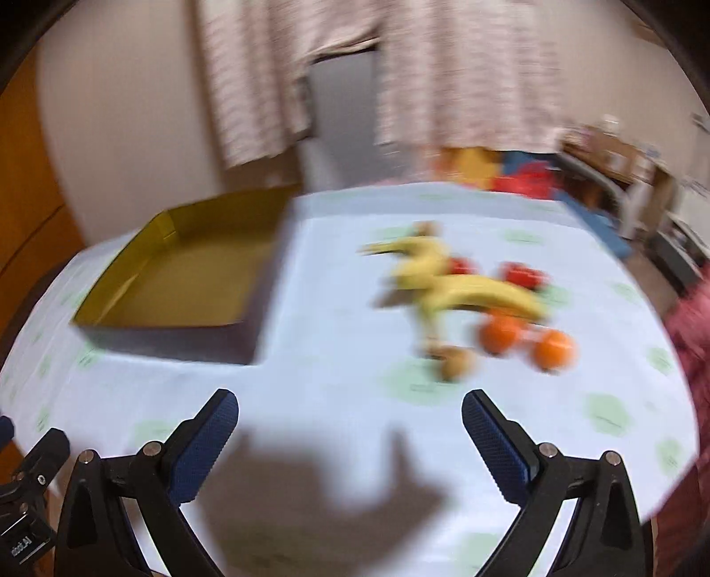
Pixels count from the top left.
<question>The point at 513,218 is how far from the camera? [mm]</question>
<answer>372</answer>
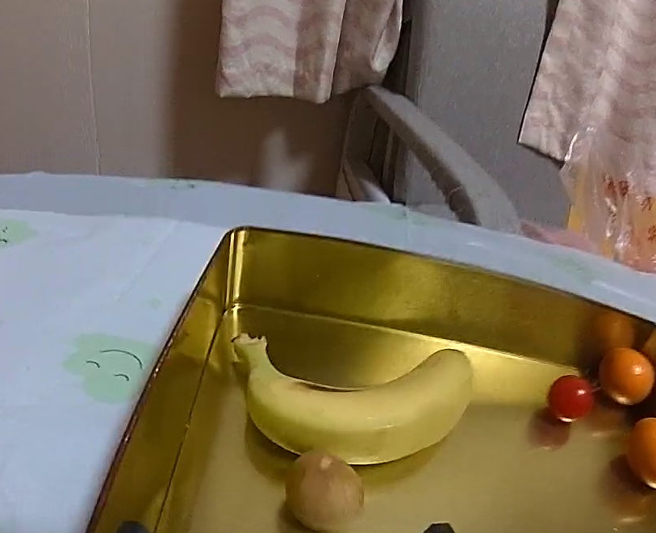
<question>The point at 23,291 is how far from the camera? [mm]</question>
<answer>267</answer>
